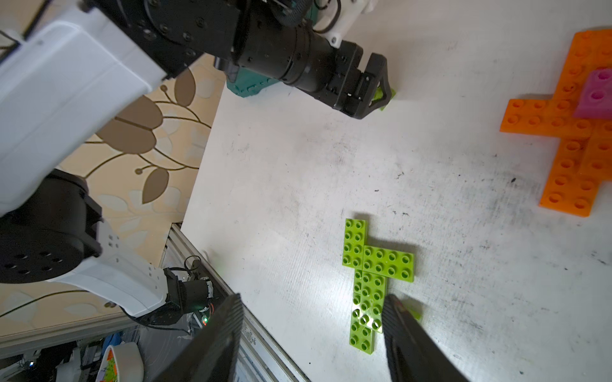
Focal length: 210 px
With respect to the gripper tips, the lateral displacement of the green brick near (387, 263) is 10 cm to the right.
Only counting the approach direction, the green brick near (387, 263) is forward of the fingertip plane by 14 cm.
